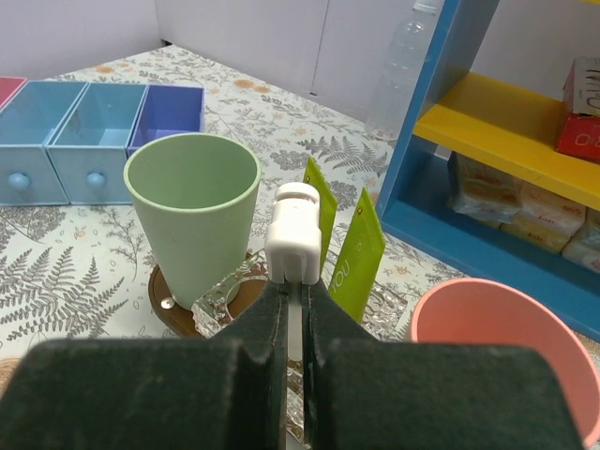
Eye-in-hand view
For the surface at (397, 58) versus the surface at (534, 214), the deeper object is the surface at (397, 58).
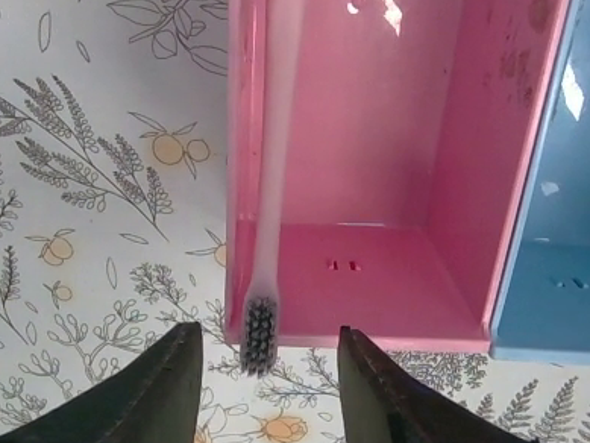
For the surface at (93, 310) versus the surface at (313, 23), the deeper object is the surface at (93, 310).
